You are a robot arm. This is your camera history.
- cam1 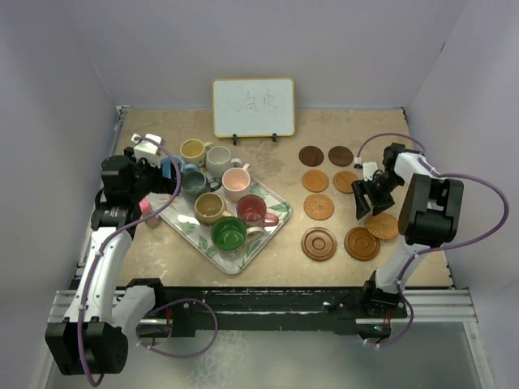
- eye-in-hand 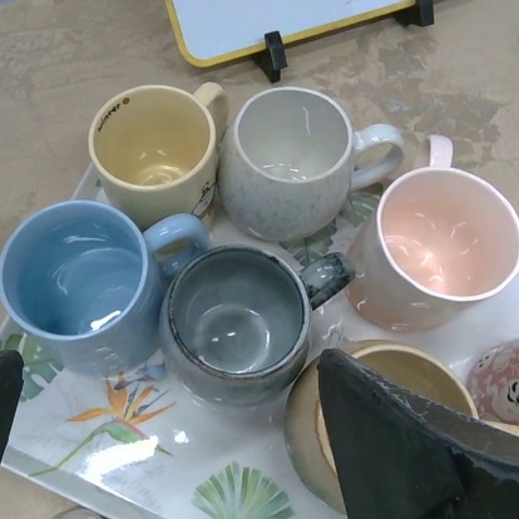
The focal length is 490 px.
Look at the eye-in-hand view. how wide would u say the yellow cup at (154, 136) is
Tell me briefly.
Approximately 7.8 cm.
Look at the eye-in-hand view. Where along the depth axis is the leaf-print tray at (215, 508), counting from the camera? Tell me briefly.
32.2 cm.
